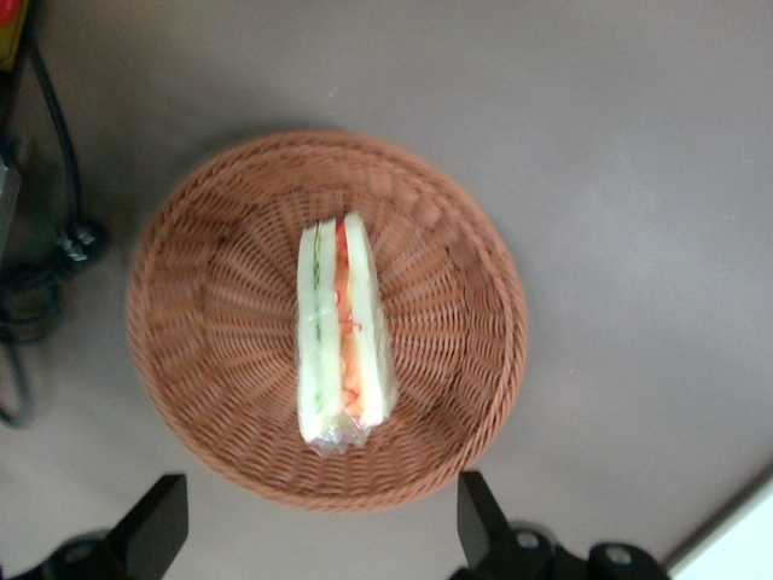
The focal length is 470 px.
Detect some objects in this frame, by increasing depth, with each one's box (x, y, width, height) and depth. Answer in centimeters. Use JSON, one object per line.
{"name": "wrapped sandwich", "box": [297, 214, 100, 239], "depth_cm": 26.8}
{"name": "brown wicker basket", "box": [128, 132, 399, 380], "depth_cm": 37.7}

